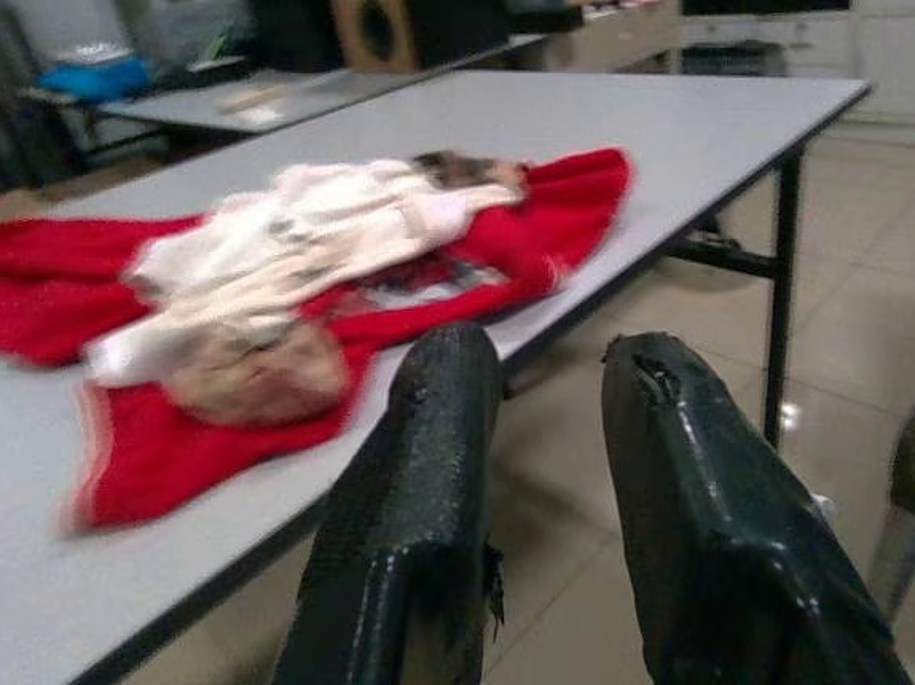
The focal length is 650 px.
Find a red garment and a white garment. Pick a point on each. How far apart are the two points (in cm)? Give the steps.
Red garment: pixel (53, 293), depth ≈ 48.4 cm
White garment: pixel (333, 223), depth ≈ 45.7 cm
Offset across the image ≈ 22.4 cm
Depth offset = 48.4 - 45.7 = 2.7 cm
Total distance = √(offset across the image² + depth offset²) = √(22.4² + 2.7²) = 22.6 cm
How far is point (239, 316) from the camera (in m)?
0.360
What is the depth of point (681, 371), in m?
0.079
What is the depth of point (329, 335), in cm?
33.3
